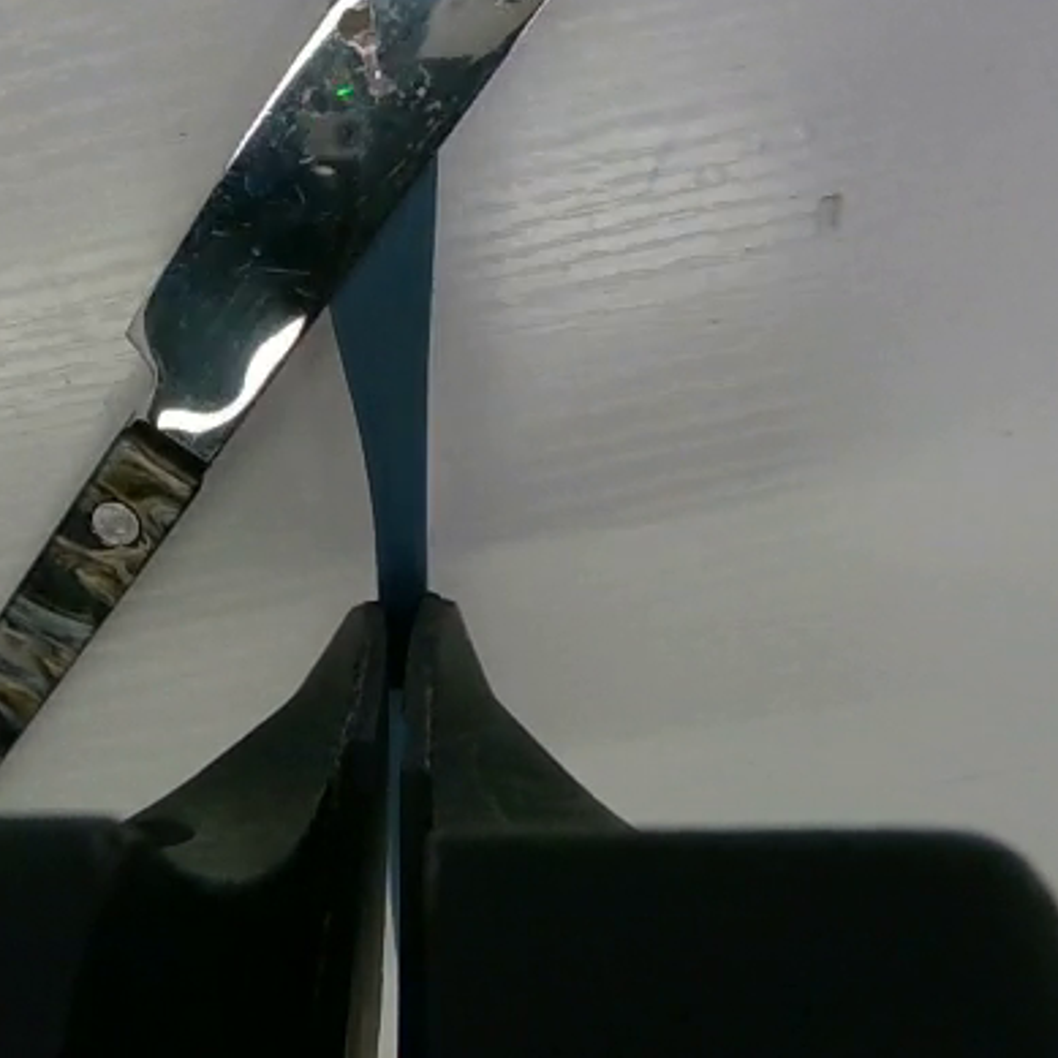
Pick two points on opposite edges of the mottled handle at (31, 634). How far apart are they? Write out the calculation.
Physical size ≈ 1.2 cm
Edge pixels: (1, 614), (71, 661)
Apparent size = √((71 − 1)² + (661 − 614)²) = 84 px
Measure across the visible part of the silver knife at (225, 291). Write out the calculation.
Physical size ≈ 1.8 cm
Edge pixels: (176, 256), (295, 341)
Apparent size = √((295 − 176)² + (341 − 256)²) = 146 px
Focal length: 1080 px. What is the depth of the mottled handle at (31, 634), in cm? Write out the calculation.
Depth = focal length × physical size / apparent size = 1080 × 1.2 / 84 = 15.4 cm
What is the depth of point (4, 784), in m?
0.182
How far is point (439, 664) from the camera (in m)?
0.116
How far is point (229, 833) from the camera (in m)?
0.073
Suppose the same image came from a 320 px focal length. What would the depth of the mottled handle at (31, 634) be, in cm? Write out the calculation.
Depth = focal length × physical size / apparent size = 320 × 1.2 / 84 = 4.6 cm
